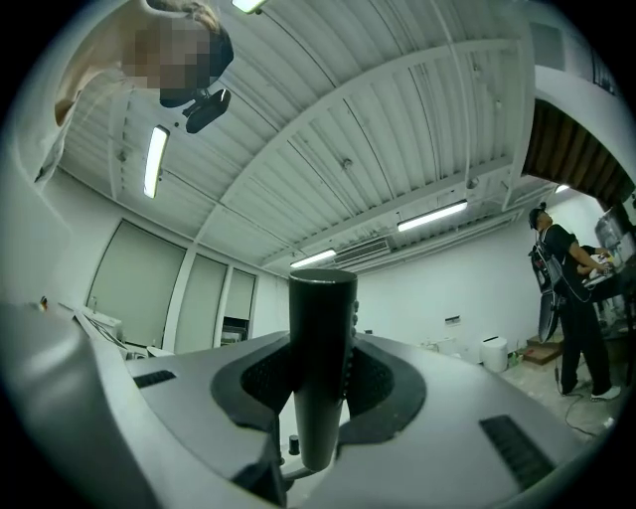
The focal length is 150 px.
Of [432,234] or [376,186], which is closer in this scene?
[376,186]

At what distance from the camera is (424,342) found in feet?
6.429

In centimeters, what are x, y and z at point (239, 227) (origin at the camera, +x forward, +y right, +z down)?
(267.3, -153.4, -52.1)

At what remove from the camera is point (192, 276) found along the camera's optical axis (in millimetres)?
2613

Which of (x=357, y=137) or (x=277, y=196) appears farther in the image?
(x=277, y=196)

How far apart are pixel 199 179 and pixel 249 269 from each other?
2.553 meters

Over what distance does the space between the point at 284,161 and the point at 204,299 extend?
312.7 cm

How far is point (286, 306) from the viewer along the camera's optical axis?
14.085 feet

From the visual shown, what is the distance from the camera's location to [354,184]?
6.437ft

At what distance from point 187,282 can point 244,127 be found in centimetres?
303.3

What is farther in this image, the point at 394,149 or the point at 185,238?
the point at 185,238

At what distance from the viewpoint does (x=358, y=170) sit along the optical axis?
1771 mm

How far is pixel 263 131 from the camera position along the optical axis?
1.298 metres

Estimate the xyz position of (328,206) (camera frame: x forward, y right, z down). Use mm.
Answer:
(2330, 142, -766)

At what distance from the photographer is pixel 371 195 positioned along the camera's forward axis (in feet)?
6.986

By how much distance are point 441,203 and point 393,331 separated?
106.45 inches

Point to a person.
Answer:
[568, 296]

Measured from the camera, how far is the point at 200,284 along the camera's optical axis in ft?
8.892
